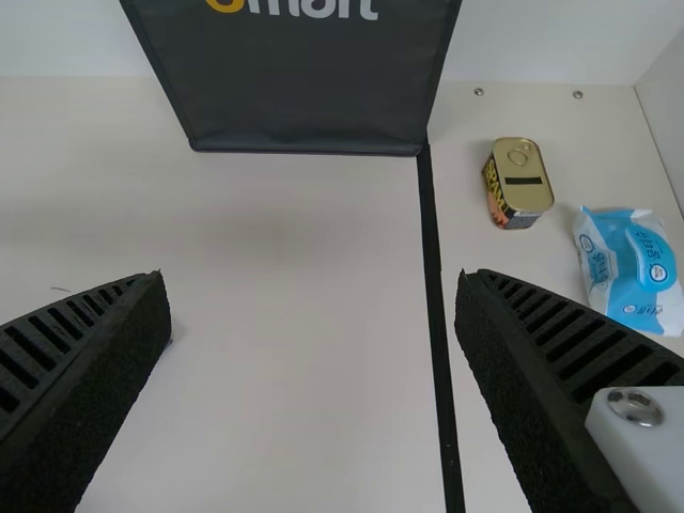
### Depth to the blue-white packet at (631, 267), please. No need to be exact. Write numbers in words.
four hundred ten millimetres

### What's the range from the camera to point (584, 179)? No need to be exact. Write numbers in words.
five hundred thirty-one millimetres

### Say the depth of the can at (518, 181). No need to be exact. Write numbers in words.
four hundred seventy millimetres

### Pick the nearer of point (625, 444) and point (21, 329).
point (625, 444)

### Between point (473, 335) and point (198, 420), what's closest to the camera?
point (473, 335)

### For the log: distance between the can at (518, 181) and the blue-white packet at (631, 267)? No need to be exact. Write numbers in words.
one hundred forty-two millimetres

### Calculate the distance from point (625, 444) to point (198, 420). No need to be exact. Write numbers in words.
four hundred thirteen millimetres

